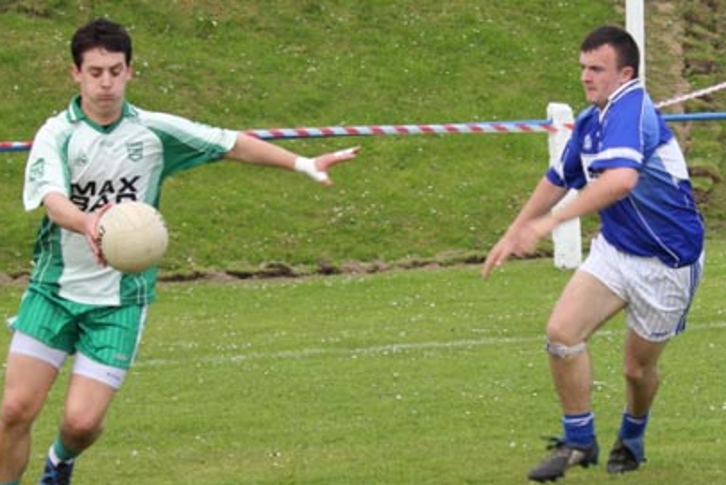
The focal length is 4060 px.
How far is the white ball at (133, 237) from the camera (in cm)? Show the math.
Opposite edges: (132, 201), (132, 273)
Physical span: about 27.3 cm
Apparent span = 273 - 201 = 72 px
Distance = focal length * physical span / apparent span = 4060 * 27.3 / 72 = 1539.4 cm
